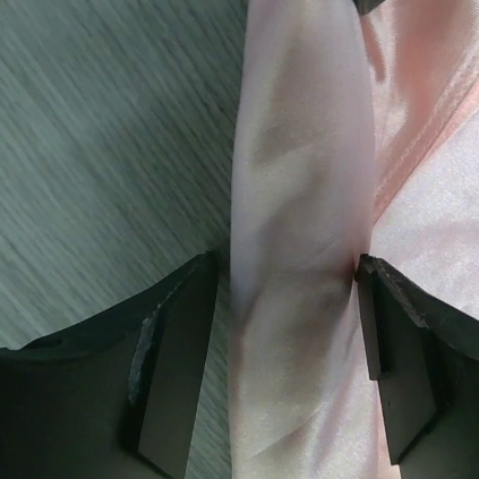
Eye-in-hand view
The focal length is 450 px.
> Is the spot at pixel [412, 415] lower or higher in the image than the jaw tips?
lower
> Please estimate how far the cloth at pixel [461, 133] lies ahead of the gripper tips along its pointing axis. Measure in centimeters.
roughly 4.8 cm
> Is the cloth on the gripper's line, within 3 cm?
no
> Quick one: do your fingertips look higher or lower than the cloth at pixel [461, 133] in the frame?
lower
